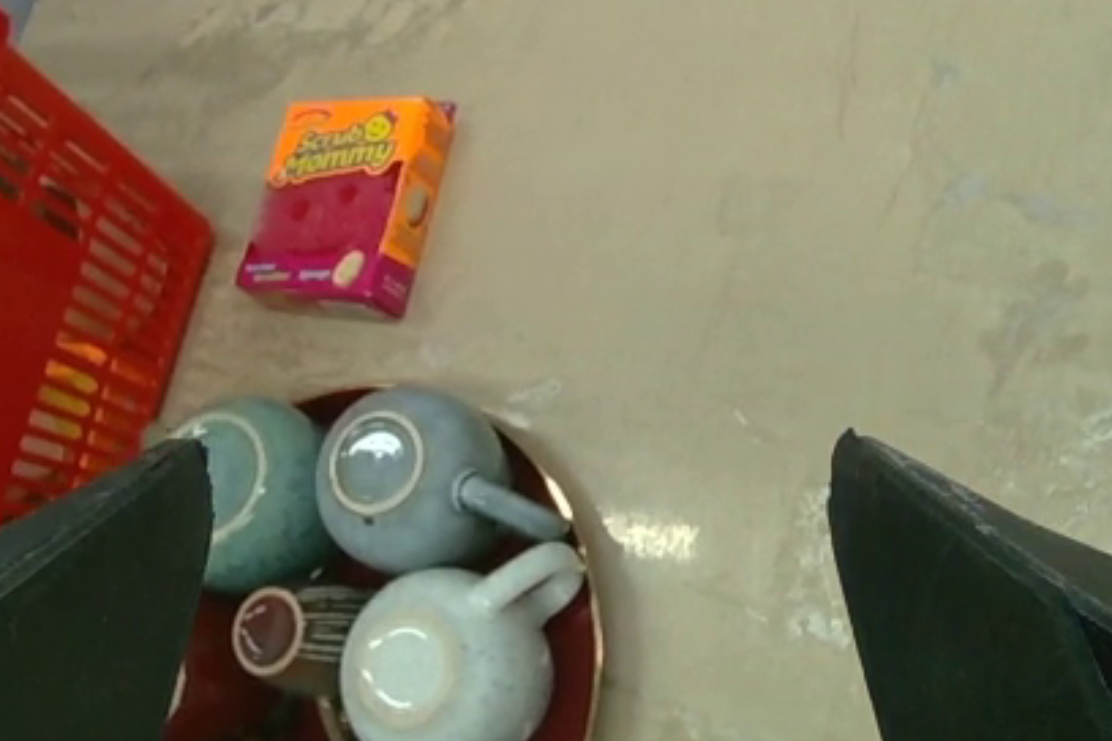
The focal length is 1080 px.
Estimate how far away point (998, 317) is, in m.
0.518
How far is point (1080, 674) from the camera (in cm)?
8.0
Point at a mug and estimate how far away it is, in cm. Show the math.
Position in the image: (415, 491)
Endpoints: (317, 502), (505, 455)
Apparent size = √((505 - 317)² + (502 - 455)²) = 194 px
Physical size ≈ 9.7 cm
Depth = focal length · physical size / apparent size = 1080 · 9.7 / 194 = 54.0 cm
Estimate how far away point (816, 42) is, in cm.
60.9
